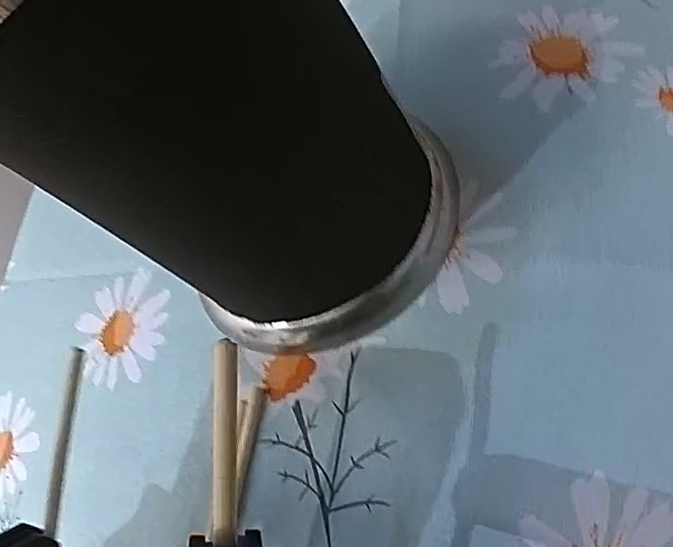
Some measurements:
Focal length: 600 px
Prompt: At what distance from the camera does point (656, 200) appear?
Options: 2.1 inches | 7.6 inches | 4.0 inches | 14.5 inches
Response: 7.6 inches

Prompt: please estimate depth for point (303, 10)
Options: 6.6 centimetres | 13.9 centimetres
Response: 13.9 centimetres

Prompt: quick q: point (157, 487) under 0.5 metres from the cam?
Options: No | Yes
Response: Yes

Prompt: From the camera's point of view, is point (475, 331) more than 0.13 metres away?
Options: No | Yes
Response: Yes

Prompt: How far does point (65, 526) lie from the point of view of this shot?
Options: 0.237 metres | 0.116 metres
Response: 0.237 metres

